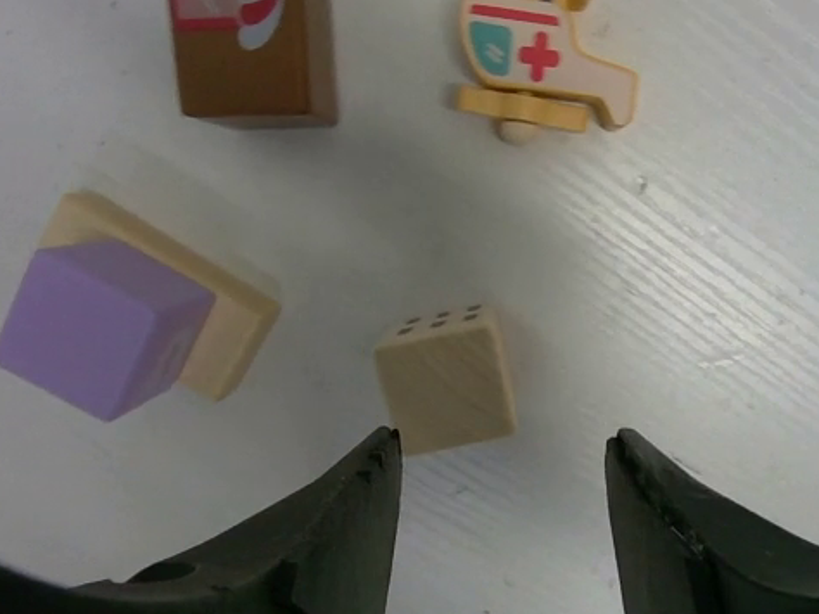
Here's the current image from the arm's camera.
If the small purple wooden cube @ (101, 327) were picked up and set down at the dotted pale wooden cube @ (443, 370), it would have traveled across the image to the right.
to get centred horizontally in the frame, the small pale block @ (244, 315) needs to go right.
